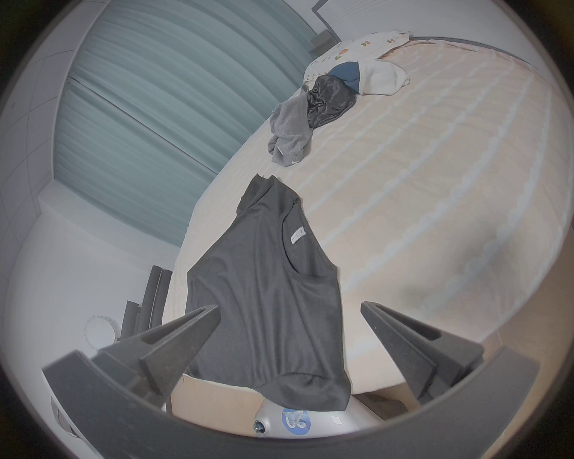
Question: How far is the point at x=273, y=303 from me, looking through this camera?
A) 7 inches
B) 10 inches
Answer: B

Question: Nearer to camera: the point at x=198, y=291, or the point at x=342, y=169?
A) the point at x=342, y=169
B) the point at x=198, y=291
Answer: A

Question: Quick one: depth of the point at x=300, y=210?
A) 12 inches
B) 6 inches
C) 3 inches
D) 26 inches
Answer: A

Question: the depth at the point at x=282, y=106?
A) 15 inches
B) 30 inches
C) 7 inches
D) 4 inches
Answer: A

